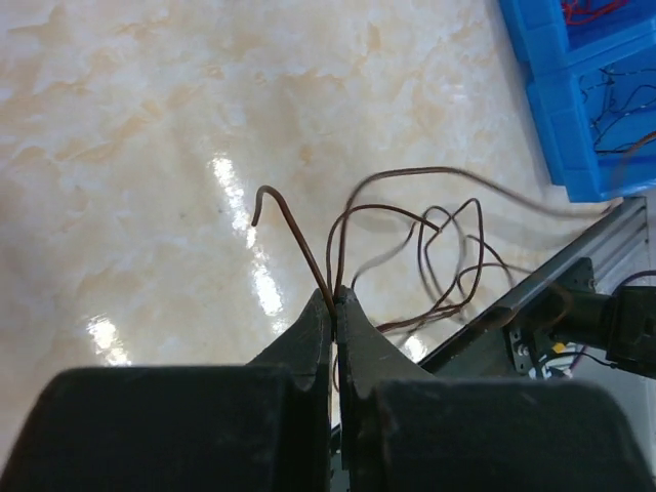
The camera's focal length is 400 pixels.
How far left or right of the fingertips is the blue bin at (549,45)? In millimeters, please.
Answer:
It's 199 mm right.
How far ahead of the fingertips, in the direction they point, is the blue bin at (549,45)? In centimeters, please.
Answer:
30.4 cm ahead.
